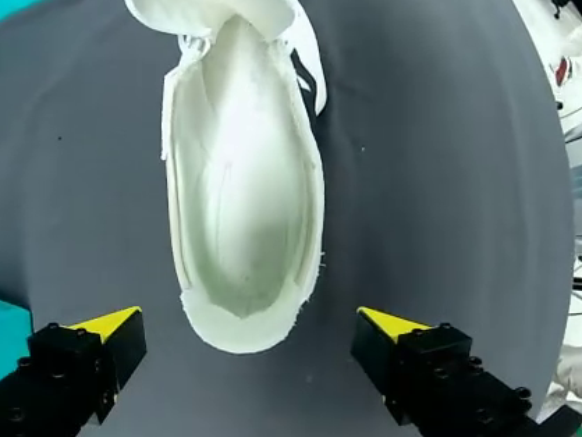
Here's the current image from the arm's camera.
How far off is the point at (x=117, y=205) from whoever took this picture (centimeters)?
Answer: 21.1
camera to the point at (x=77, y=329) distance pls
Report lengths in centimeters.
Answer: 6.4
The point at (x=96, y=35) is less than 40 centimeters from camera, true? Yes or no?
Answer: Yes
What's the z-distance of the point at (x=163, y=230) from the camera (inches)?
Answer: 8.4
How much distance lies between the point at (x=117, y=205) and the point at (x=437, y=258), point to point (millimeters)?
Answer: 277
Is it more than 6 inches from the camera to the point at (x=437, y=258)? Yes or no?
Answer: Yes
